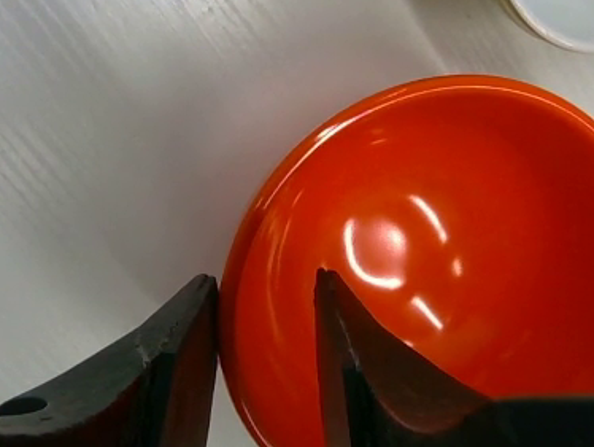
Give me the depth of the point at (54,371).
Options: 32 cm | 19 cm
Answer: 19 cm
Tell me the distance from the viewpoint to the point at (415,85).
Options: 7 cm | 3 cm | 13 cm
Answer: 13 cm
What is the distance between the camera and the point at (261,69)?
Options: 71 cm | 18 cm | 35 cm | 9 cm
Answer: 18 cm
For this photo, is the point at (246,123) or the point at (590,136) closer to the camera?
Options: the point at (590,136) | the point at (246,123)
Answer: the point at (590,136)
is the point at (361,393) further away than 4 cm from cam
Options: Yes | No
Answer: Yes
What is the distance between the camera and the point at (170,142)?
Options: 38 cm | 18 cm | 83 cm | 179 cm
Answer: 18 cm
Next, the distance between the point at (590,136) and the point at (54,371).
Options: 8 cm | 16 cm
Answer: 16 cm
